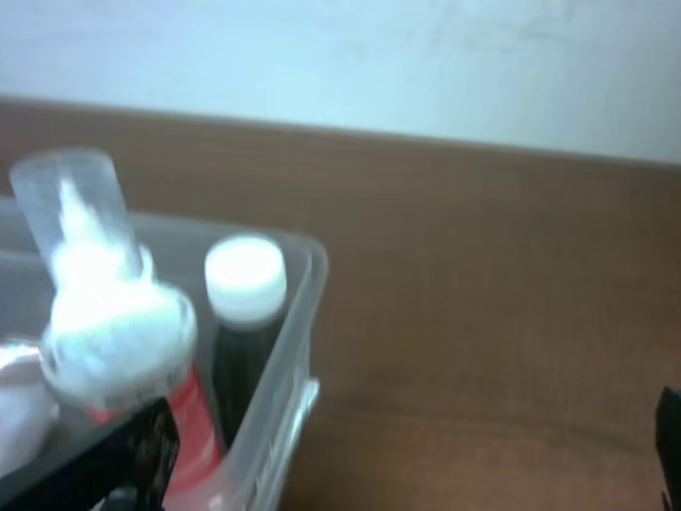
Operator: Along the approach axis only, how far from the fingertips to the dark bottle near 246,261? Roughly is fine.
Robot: 3 in
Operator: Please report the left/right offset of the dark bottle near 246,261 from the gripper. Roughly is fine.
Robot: left: 2 in
